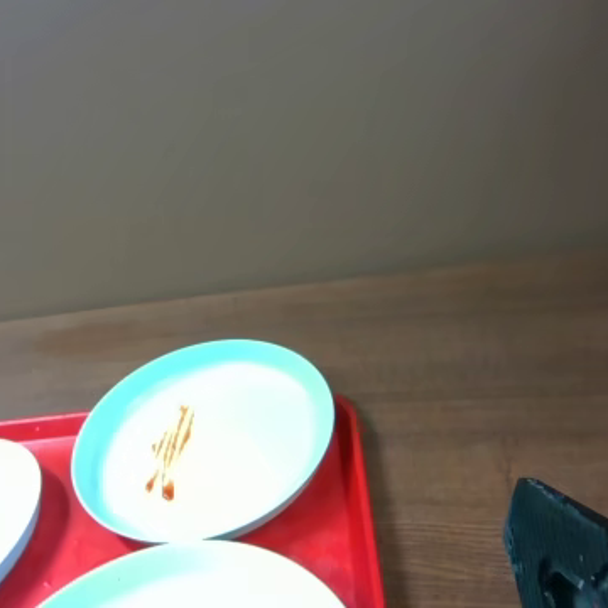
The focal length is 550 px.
Best lateral move for the gripper to line up with the plate at (x=232, y=396): left.
From the jaws, the tray at (x=321, y=532) is off to the right as seen in the photo.
the on-screen vertical direction for getting the plate at (x=232, y=396) to the tray at (x=321, y=532) is down
